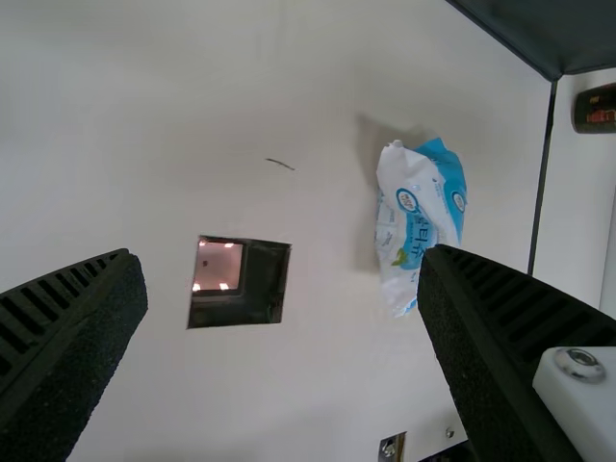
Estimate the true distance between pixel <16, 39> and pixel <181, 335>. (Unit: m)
0.179 m

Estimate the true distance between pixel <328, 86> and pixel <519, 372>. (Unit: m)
0.258 m

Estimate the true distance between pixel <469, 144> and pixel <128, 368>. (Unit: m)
0.374 m

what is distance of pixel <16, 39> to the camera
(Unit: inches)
7.0 in

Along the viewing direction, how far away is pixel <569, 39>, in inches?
15.9 in

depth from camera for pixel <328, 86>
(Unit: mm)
288 mm

